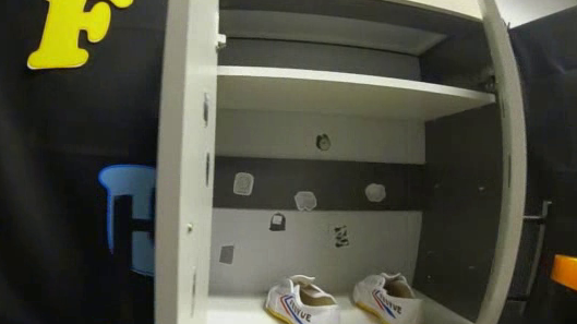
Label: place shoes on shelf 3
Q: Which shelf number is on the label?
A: The label says shelf 3.
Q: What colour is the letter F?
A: The letter F is yellow.
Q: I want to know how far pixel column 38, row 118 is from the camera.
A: 726 millimeters
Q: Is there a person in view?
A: No, nobody is visible.
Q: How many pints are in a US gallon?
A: 8 pints
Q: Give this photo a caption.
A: A pair of sneakers sits at the bottom of an open cabinet with stickers on its back panel.
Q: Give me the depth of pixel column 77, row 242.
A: 748 millimeters
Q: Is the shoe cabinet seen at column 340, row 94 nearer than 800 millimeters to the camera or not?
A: yep
